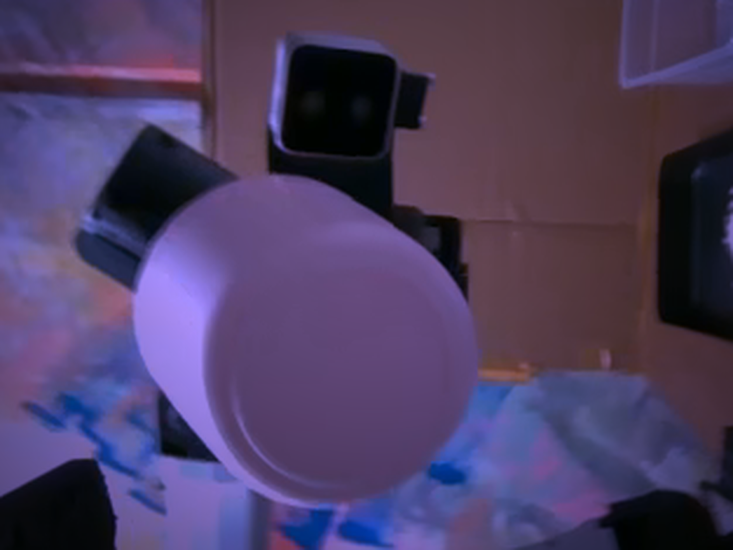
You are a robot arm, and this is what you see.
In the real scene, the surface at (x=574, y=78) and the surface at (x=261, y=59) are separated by 42.2 cm, point to point.
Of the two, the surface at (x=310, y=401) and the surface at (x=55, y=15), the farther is the surface at (x=55, y=15).
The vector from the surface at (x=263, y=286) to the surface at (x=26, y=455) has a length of 114.5 cm.
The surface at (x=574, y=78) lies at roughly 99.3 cm from the camera.
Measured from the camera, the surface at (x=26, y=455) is 117.2 cm away.
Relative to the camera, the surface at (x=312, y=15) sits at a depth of 100.9 cm.
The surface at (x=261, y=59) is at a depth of 102.6 cm.
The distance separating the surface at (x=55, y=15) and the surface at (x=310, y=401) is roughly 104.7 cm.
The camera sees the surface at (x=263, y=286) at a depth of 15.6 cm.
